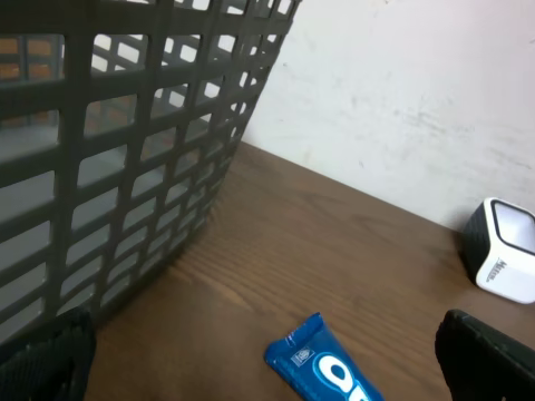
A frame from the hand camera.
- gripper aim correction toward the grey basket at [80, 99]: 2.3 inches to the left, 2.0 inches up
- claw tip to the blue Oreo pack distance: 7.9 inches
- the grey basket forward distance from tips along the approach axis: 1.9 inches
